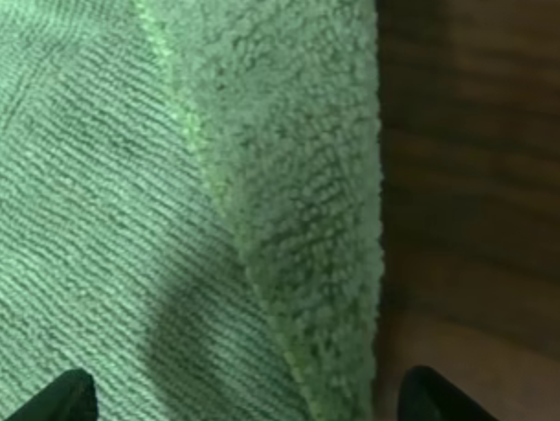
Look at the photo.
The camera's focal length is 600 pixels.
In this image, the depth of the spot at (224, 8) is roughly 0.113 m.
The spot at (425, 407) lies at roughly 0.085 m from the camera.
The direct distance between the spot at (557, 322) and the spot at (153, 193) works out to 0.088 m.
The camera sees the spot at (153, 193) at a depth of 0.123 m.
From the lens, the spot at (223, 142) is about 0.112 m away.
